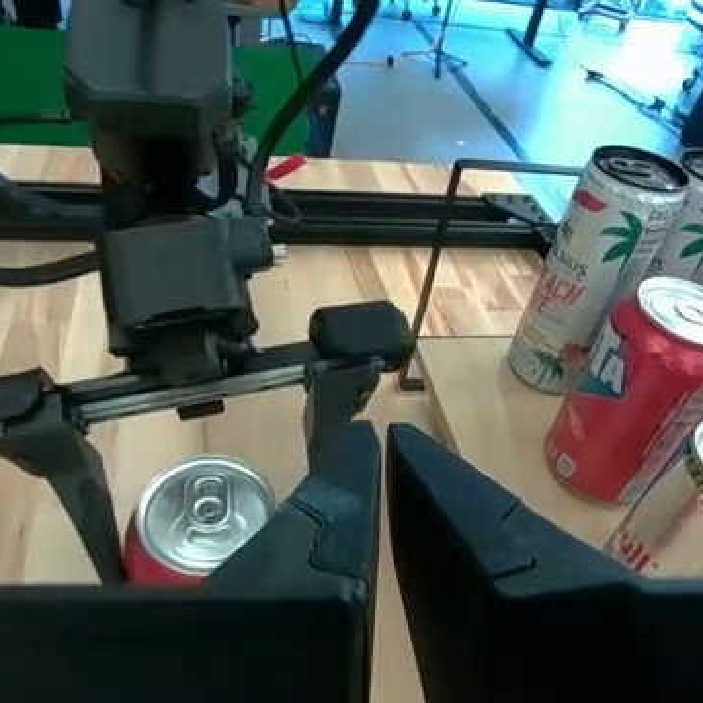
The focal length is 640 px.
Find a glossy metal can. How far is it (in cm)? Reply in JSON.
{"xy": [206, 504], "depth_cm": 24.4}
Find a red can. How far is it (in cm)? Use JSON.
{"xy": [664, 354], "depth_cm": 29.7}
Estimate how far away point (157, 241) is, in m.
0.22
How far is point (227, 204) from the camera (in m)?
0.29
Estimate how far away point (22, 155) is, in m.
0.67
